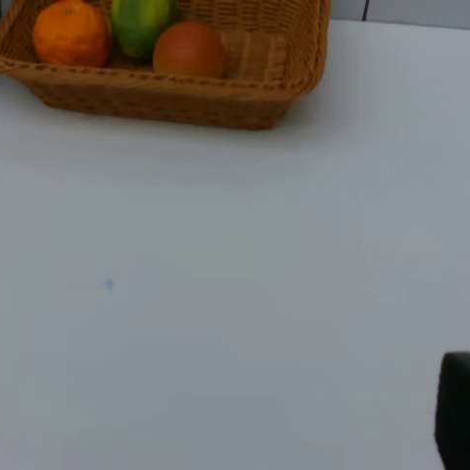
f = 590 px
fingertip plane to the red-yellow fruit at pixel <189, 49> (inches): 17
